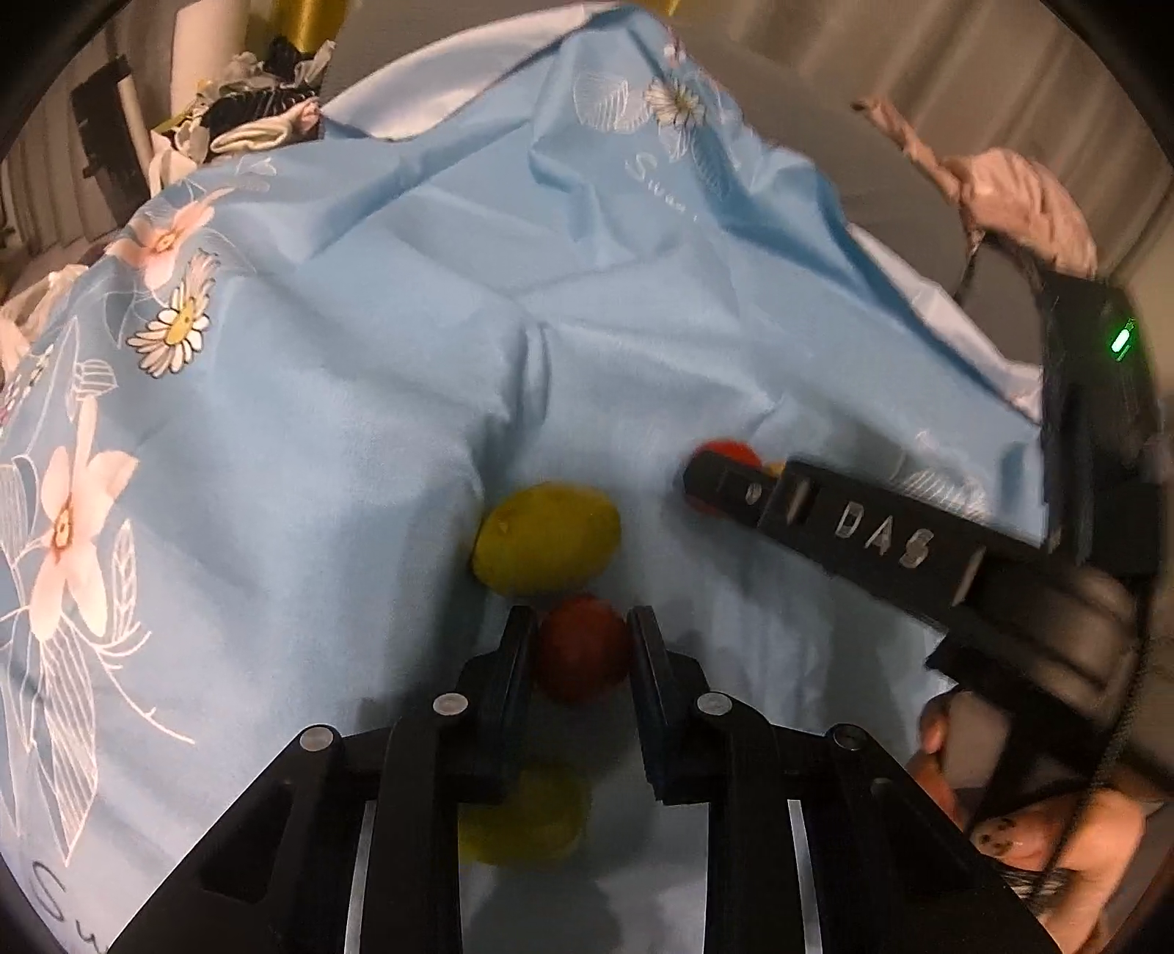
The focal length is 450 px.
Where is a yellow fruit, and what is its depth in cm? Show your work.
Location: (548, 538)
Edges: (474, 547), (620, 528)
Apparent size = √((620 - 474)² + (547 - 528)²) = 147 px
Real size ≈ 4.2 cm
Depth = focal length · real size / apparent size = 450 · 4.2 / 147 = 12.9 cm
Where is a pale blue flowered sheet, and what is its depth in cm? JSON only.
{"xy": [266, 425], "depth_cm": 12.6}
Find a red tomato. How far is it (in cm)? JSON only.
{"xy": [585, 647], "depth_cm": 10.8}
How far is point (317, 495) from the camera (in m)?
0.121
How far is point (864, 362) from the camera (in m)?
0.293
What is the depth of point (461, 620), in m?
0.119
